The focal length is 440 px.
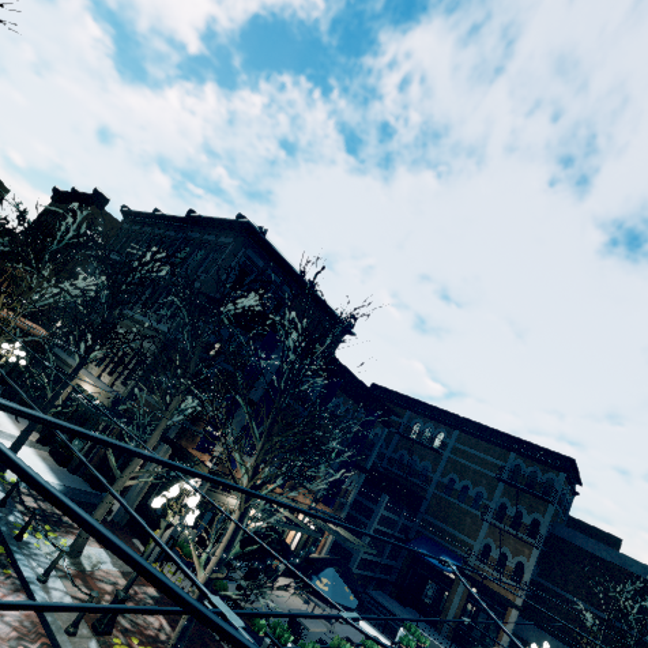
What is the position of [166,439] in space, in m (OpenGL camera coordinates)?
(-6.21, -4.64, -18.44)

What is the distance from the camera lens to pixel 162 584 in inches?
43.9

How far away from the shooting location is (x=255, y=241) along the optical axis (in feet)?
79.3

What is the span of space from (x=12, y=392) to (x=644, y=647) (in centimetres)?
3713

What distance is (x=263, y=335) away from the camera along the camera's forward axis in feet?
62.9

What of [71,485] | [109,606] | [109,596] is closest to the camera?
[109,606]

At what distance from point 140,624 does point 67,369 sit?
17911 millimetres

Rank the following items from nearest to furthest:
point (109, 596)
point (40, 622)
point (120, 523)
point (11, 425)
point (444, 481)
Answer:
1. point (40, 622)
2. point (109, 596)
3. point (120, 523)
4. point (11, 425)
5. point (444, 481)

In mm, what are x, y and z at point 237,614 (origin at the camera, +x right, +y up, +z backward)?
(-418, -1462, -2276)

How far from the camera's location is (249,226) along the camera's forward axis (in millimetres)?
23212

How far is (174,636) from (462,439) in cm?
2283

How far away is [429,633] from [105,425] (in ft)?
64.9

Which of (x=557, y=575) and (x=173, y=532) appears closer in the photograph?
(x=173, y=532)

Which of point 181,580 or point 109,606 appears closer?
point 109,606

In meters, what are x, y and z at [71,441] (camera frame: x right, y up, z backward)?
(-11.74, -5.55, -22.04)

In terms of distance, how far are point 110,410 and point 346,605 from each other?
41.4 ft

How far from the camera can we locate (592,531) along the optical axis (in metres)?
28.2

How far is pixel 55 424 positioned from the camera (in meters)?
1.48

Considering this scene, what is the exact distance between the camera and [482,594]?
24.1 m

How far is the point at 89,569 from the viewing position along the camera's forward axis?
43.7 feet

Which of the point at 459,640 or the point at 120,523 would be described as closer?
the point at 120,523

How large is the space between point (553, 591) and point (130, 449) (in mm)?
30424

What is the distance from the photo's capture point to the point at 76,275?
109 feet
